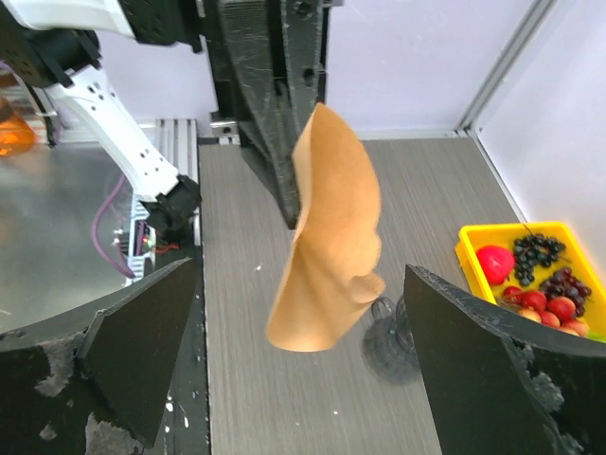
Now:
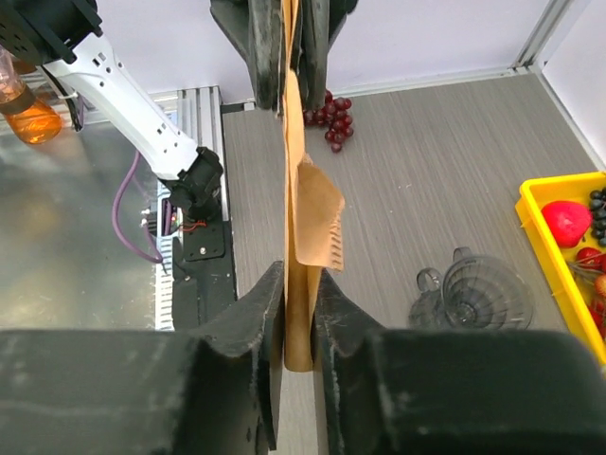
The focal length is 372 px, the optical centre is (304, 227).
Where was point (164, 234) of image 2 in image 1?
[135, 254]
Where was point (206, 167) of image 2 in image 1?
[185, 194]
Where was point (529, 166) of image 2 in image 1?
[467, 214]
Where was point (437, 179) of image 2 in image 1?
[391, 220]
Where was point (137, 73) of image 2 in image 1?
[120, 100]
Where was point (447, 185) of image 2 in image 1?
[399, 226]
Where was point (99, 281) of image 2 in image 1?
[65, 297]
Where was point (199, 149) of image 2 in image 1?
[179, 176]
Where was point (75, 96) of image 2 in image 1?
[54, 114]
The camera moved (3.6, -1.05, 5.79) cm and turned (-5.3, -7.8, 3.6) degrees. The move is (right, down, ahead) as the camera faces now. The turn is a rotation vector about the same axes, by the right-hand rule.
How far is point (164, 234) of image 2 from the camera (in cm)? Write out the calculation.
In image 1: (135, 254)
Lens distortion: small
Corrected for the turn = (135, 254) rotated by (5.3, 7.8, -3.6) degrees = (194, 227)
Parallax in x = 194 − 164 = 30 px
Pixels from centre = 194 − 304 = -110 px
Depth = (focal length × move right − pixels from centre × move ahead) / parallax = (372 × 3.6 − (-110) × 5.79) / 30 = (1339.2 − (-636.9)) / 30 = 1976.1 / 30 = 65.9 cm
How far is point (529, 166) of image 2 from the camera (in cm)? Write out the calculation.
In image 1: (467, 214)
Lens distortion: small
Corrected for the turn = (467, 214) rotated by (5.3, 7.8, -3.6) degrees = (531, 164)
Parallax in x = 531 − 529 = 2 px, too small to triangulate
Depth by eye ≈ 70.8 cm
